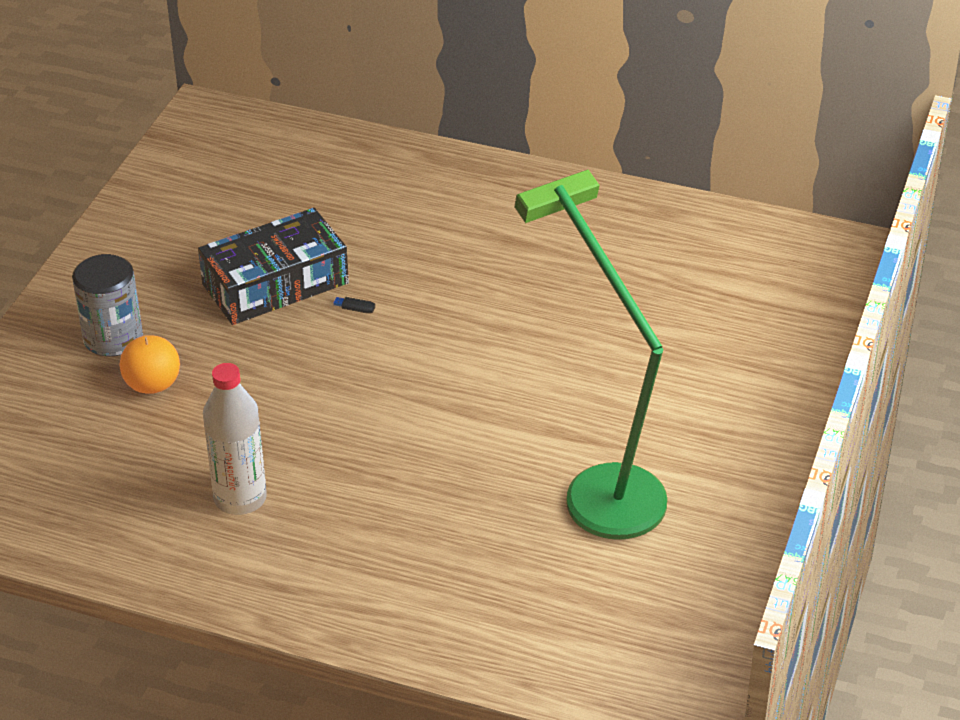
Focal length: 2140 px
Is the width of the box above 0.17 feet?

yep

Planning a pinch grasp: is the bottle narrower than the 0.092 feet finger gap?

nope

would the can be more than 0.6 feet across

nope

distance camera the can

~8 feet

